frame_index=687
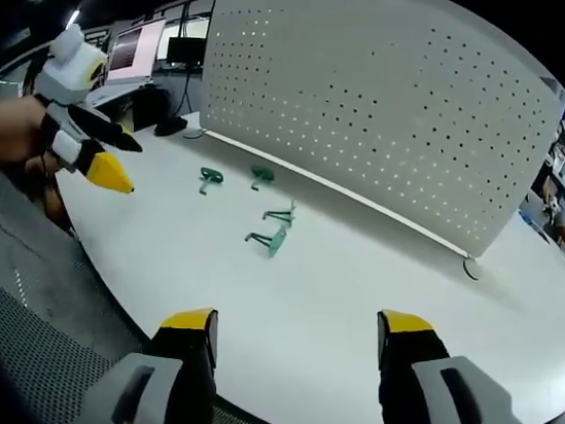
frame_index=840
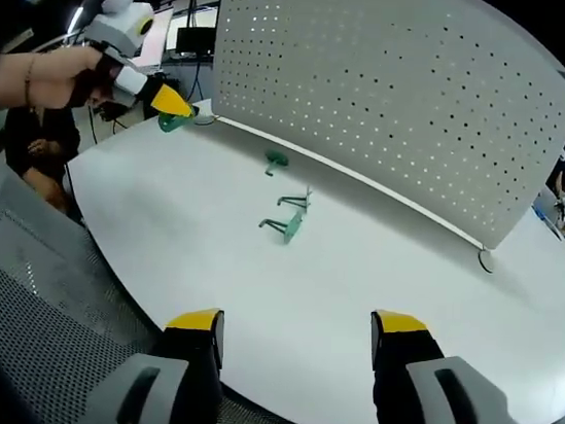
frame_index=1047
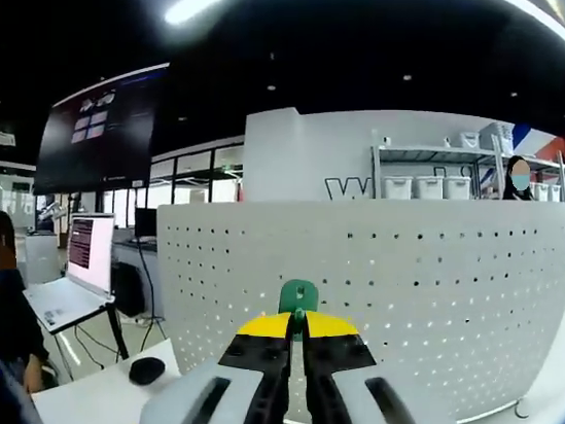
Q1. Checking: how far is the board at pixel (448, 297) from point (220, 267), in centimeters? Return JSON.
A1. {"result_cm": 28.6}

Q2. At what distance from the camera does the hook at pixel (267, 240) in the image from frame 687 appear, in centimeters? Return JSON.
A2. {"result_cm": 27.2}

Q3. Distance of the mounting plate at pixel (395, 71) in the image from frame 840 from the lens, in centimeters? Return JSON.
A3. {"result_cm": 23.8}

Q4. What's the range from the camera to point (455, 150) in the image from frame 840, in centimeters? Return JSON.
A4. {"result_cm": 24.4}

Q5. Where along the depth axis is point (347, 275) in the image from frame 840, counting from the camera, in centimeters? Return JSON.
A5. {"result_cm": 22.8}

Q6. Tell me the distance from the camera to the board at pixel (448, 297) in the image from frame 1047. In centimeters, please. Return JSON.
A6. {"result_cm": 17.3}

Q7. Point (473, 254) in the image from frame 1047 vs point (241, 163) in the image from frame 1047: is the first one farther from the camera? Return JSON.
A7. {"result": false}

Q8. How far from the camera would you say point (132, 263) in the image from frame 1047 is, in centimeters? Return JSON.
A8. {"result_cm": 202.3}

